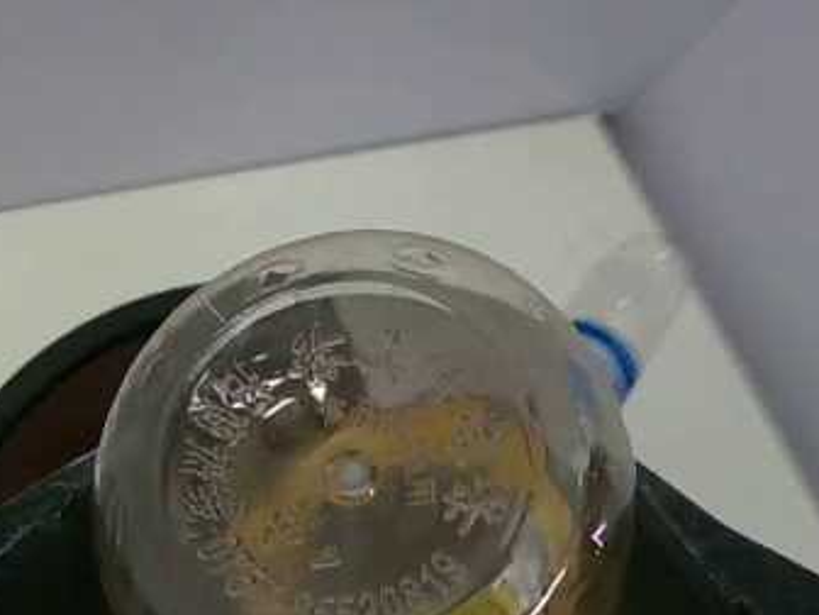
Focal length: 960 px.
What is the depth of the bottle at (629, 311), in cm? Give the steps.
Actual span ≈ 7.7 cm
Edge pixels: (583, 280), (664, 334)
Span in pixels = √((664 - 583)² + (334 - 280)²) = 97 px
Depth = focal length · actual span / span in pixels = 960 · 7.7 / 97 = 76.2 cm
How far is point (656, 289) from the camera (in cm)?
74.3
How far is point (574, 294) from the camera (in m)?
0.697
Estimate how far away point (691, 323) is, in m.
0.749
